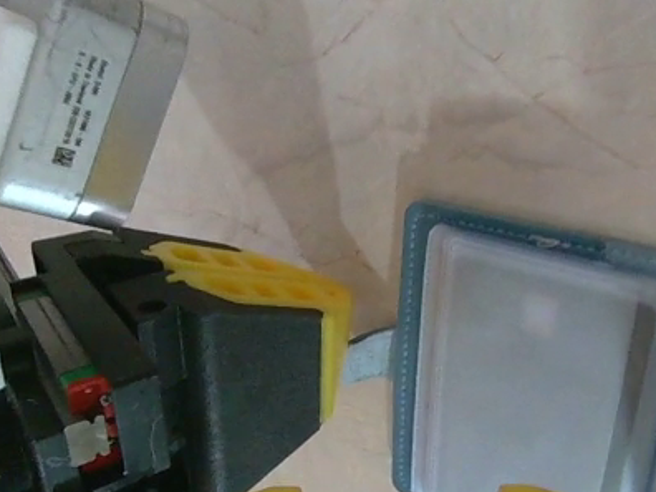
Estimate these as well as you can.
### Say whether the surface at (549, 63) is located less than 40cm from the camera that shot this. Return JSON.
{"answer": true}

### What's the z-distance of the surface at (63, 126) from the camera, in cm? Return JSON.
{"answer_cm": 11.8}

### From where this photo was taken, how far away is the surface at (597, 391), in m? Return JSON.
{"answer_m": 0.158}

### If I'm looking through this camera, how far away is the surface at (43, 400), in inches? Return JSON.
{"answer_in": 4.8}

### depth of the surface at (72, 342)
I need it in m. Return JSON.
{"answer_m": 0.129}

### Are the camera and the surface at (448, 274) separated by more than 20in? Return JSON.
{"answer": false}

